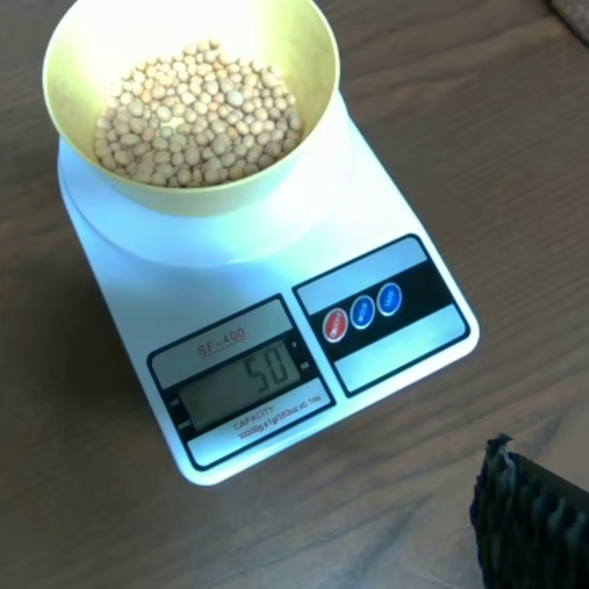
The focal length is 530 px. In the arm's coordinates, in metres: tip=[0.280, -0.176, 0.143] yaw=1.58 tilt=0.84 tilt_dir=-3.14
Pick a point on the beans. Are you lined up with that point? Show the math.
Beans: at (200, 113)
Where the gripper would land if it went straight down: (227, 499)
Error right in the image ≈ -0.014 m
Error up in the image ≈ 0.165 m
Image right, in the arm's axes = (cos(yaw), sin(yaw)) = (cos(1.58), sin(1.58)) = (-0.009, 1.000)
Image up, in the arm's axes = (-sin(yaw), cos(yaw)) = (-1.000, -0.009)
Move = error right * image right + error up * image up = -0.014 * (-0.009, 1.000) + 0.165 * (-1.000, -0.009) = (-0.165, -0.015) m
Target = tip + move = (0.280, -0.176) + (-0.165, -0.015) = (0.115, -0.191) m
Length of the move = sqrt((-0.165)^2 + (-0.015)^2) = 0.166 m
Lined up (within 0.02 m)? 0.166 >= 0.02, so no
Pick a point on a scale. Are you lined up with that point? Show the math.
Scale: at (391, 195)
Where the gripper would land if it went straight down: (227, 499)
Error right in the image ≈ 0.079 m
Error up in the image ≈ 0.140 m
Image right, in the arm's axes = (cos(yaw), sin(yaw)) = (cos(1.58), sin(1.58)) = (-0.009, 1.000)
Image up, in the arm's axes = (-sin(yaw), cos(yaw)) = (-1.000, -0.009)
Move = error right * image right + error up * image up = 0.079 * (-0.009, 1.000) + 0.140 * (-1.000, -0.009) = (-0.141, 0.078) m
Target = tip + move = (0.280, -0.176) + (-0.141, 0.078) = (0.139, -0.098) m
Length of the move = sqrt((-0.141)^2 + 0.078^2) = 0.161 m
Lined up (within 0.02 m)? 0.161 >= 0.02, so no
